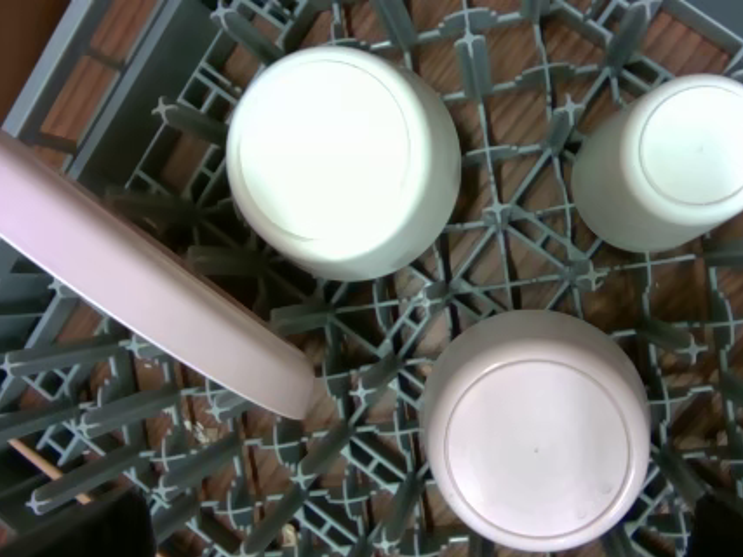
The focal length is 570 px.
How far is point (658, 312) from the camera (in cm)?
32.3
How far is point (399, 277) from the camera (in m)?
0.34
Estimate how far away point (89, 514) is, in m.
0.08
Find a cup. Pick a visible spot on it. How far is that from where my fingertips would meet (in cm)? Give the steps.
Where the fingertips would meet: pixel (418, 518), depth ≈ 9.5 cm
Cup: pixel (677, 159), depth ≈ 21.4 cm
Ahead = object depth - fingertip depth = 21.4 - 9.5 = 11.9 cm
Right of the fingertips ≈ 9.8 cm
Down from the fingertips ≈ -9.3 cm
Total distance = √(ahead² + right² + down²) = √(11.9² + 9.8² + (-9.3)²) = 18.0 cm
